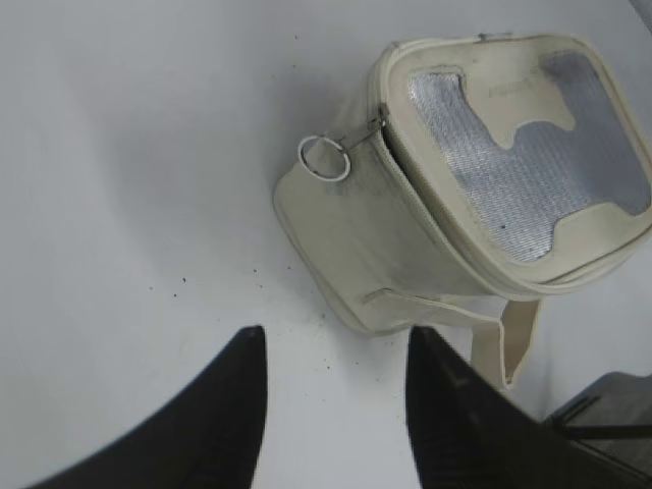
Q: How far is the spot at pixel (598, 248) beyond the zipper at pixel (383, 121) as seen from the camera?
A: 35 millimeters
Q: Compared with the cream bag at pixel (428, 233), is the spot at pixel (136, 303) farther from the camera?
A: Yes
Q: Estimate depth: the spot at pixel (392, 33).
A: 474 millimeters
Q: How much distance separates the camera from the strap at pixel (514, 341)?
A: 313 millimeters
Q: which one is more distant the white table at pixel (131, 153) or the spot at pixel (363, 180)
A: The white table at pixel (131, 153)
Q: What's the distance to the spot at pixel (41, 211) from the camera position?
A: 286 millimeters
